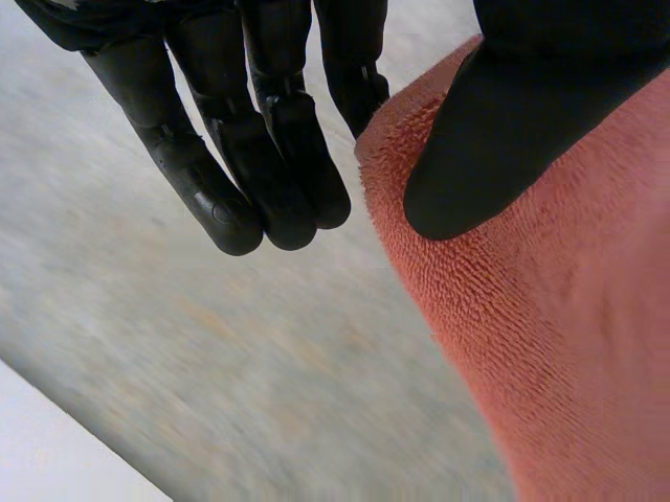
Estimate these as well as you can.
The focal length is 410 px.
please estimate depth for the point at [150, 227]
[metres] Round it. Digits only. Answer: 0.62
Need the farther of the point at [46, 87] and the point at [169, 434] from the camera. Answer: point at [46, 87]
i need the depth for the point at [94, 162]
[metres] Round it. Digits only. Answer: 0.64
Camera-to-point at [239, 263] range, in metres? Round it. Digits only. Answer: 0.60
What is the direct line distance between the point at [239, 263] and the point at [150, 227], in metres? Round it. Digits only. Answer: 0.15
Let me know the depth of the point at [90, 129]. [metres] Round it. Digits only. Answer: 0.64
